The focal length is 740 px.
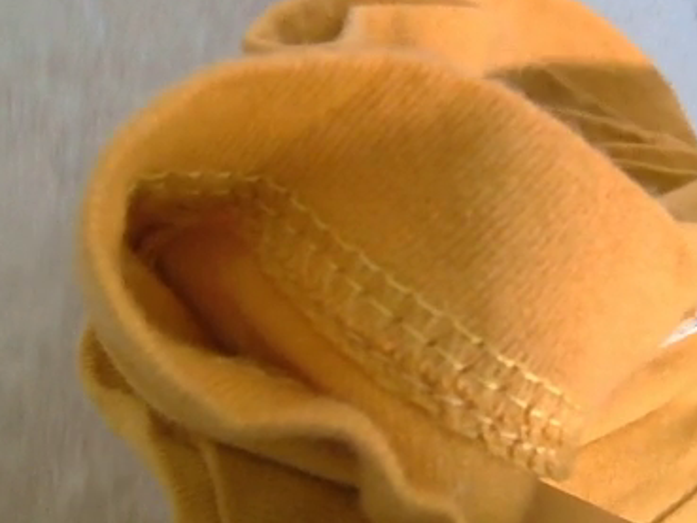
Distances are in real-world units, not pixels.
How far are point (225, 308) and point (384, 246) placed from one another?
0.051ft

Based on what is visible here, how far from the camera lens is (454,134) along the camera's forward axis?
6.5 cm

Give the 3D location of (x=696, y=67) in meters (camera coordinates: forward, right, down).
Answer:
(0.366, 0.182, -0.102)

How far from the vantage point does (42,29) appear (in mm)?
228

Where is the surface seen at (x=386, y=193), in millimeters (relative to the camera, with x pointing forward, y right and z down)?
(66, 3, -6)

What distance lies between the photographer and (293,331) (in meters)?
0.066

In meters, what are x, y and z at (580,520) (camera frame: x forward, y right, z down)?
(0.073, 0.023, 0.026)

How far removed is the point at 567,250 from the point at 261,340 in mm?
29

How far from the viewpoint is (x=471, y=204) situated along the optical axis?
65 millimetres

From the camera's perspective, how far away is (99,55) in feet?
0.785

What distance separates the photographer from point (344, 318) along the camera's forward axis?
65 mm

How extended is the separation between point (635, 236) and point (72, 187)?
19.5cm

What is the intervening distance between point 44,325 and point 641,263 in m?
0.187

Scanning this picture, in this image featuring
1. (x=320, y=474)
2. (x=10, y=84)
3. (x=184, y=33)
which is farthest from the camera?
(x=184, y=33)

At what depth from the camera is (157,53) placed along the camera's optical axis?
0.254m

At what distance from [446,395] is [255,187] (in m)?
0.025

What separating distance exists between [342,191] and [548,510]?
4.0 cm

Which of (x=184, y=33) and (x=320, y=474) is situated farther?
(x=184, y=33)

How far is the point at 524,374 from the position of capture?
0.064 metres

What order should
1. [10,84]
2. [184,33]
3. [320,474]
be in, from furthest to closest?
[184,33] → [10,84] → [320,474]

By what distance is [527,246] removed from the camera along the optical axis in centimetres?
6.4

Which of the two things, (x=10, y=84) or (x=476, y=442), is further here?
(x=10, y=84)

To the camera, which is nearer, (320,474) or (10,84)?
(320,474)
